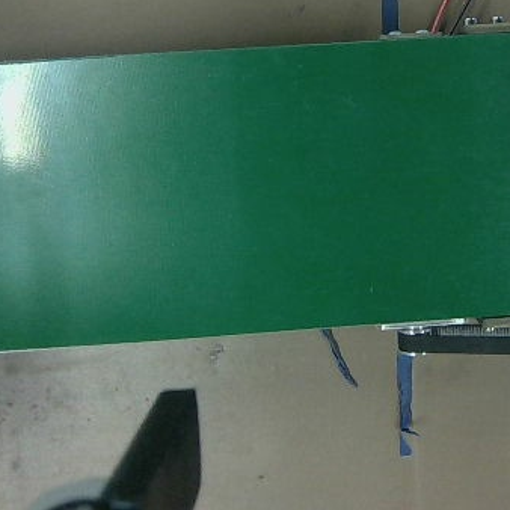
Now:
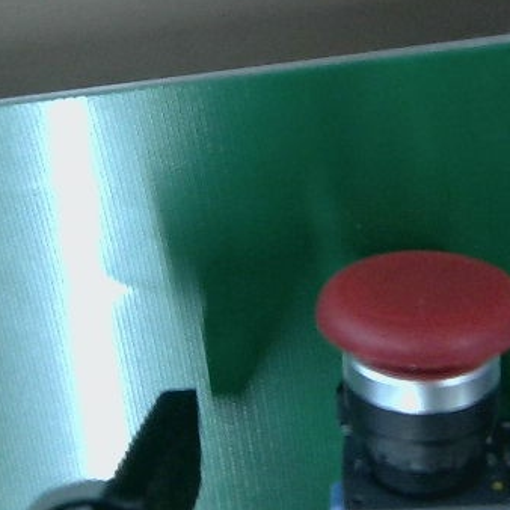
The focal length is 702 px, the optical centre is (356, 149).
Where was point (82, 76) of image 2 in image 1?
hidden
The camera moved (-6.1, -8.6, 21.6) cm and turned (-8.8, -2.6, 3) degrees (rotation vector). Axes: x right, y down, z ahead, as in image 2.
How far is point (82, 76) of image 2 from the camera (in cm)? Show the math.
In image 1: hidden, so can't triangulate
Depth by eye ≈ 21.2 cm
